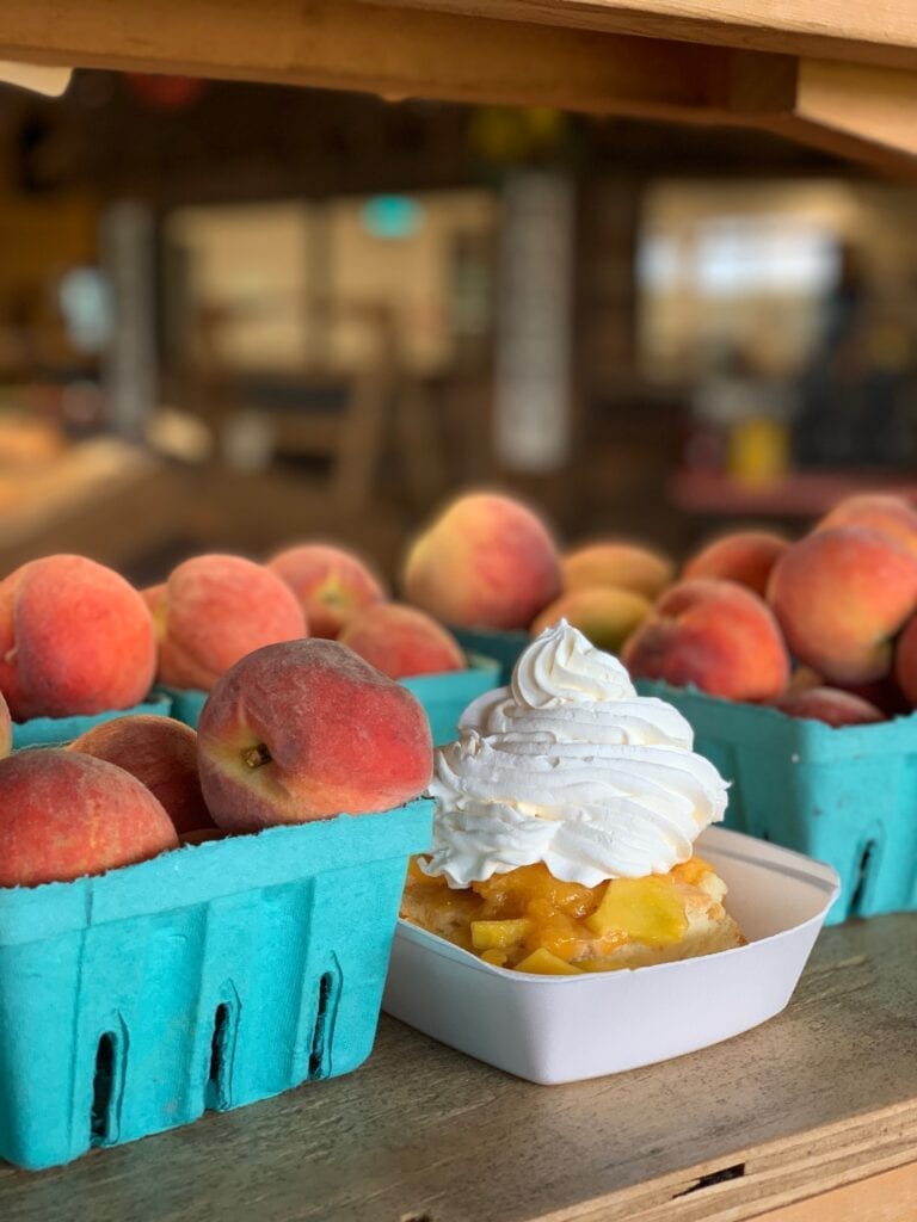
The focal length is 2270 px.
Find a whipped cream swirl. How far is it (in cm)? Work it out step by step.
Location: (568, 773)
Edges: (431, 788), (708, 761)
Size in the image = sqrt((708 - 431)^2 + (788 - 761)^2) = 278 px
Physical size ≈ 9.4 cm
Distance from the camera = focal length * physical size / size in the image = 2270 * 9.4 / 278 = 76.8 cm
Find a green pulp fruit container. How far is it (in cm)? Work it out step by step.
Location: (81, 722)
Edges: (12, 740), (170, 702)
Size in the image = sqrt((170 - 12)^2 + (740 - 702)^2) = 163 px
Physical size ≈ 6.1 cm
Distance from the camera = focal length * physical size / size in the image = 2270 * 6.1 / 163 = 85.0 cm
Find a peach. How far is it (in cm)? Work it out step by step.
Location: (308, 739)
Edges: (198, 746), (428, 728)
Size in the image = sqrt((428 - 198)^2 + (746 - 728)^2) = 231 px
Physical size ≈ 7.2 cm
Distance from the camera = focal length * physical size / size in the image = 2270 * 7.2 / 231 = 70.8 cm
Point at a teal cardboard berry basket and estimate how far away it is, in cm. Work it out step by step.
Location: (424, 687)
Edges: (172, 707), (498, 684)
Size in the image = sqrt((498 - 172)^2 + (707 - 684)^2) = 327 px
Physical size ≈ 13.6 cm
Distance from the camera = focal length * physical size / size in the image = 2270 * 13.6 / 327 = 94.4 cm
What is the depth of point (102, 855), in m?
0.681
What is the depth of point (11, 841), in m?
0.673
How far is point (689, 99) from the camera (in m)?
0.909
